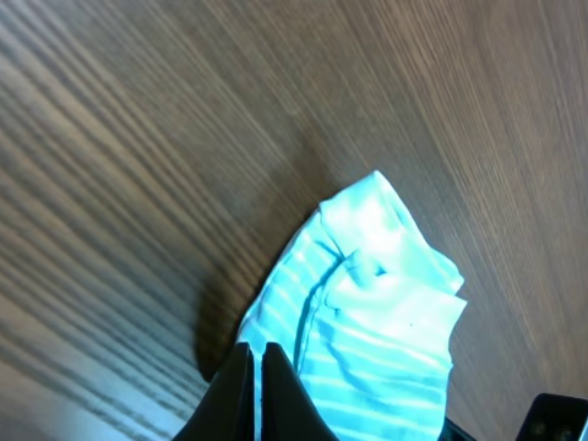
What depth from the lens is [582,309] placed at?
421 millimetres

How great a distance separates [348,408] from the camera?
0.188 metres

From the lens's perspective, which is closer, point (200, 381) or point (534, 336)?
point (200, 381)

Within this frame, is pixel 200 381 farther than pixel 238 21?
Yes

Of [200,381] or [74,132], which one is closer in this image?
[74,132]

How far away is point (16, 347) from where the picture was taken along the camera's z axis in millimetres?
160

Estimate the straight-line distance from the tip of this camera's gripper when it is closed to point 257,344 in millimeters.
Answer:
107

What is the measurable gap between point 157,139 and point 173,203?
3.0 cm

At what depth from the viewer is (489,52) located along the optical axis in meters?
0.246

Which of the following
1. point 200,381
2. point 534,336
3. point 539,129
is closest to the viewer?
point 200,381

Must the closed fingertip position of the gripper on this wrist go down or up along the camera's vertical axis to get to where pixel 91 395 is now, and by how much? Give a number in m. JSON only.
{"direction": "down", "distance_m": 0.051}

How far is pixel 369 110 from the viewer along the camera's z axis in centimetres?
21.4

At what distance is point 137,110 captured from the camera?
6.18 inches

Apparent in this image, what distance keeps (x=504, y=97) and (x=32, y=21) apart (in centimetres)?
26.2

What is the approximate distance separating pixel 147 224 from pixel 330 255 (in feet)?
0.301

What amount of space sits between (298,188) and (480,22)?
0.477 feet

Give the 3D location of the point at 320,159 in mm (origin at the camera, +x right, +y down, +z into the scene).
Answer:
(13, -31, 209)

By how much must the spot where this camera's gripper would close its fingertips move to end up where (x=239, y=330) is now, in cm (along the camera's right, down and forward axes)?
(-2.1, 2.5, 11.8)

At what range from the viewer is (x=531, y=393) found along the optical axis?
42.5 cm

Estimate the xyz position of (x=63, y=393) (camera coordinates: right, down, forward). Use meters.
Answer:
(-0.108, 0.082, 0.177)

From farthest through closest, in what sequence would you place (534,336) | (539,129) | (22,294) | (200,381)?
(534,336)
(539,129)
(200,381)
(22,294)

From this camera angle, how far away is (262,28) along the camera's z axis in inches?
6.80

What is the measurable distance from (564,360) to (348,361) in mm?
366

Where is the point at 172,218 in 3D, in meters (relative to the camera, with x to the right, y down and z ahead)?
(-0.056, -0.001, 0.178)

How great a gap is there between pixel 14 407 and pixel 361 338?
0.164m

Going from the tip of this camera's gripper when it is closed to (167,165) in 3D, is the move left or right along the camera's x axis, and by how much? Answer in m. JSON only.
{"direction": "left", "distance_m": 0.047}

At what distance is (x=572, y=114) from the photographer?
308 mm
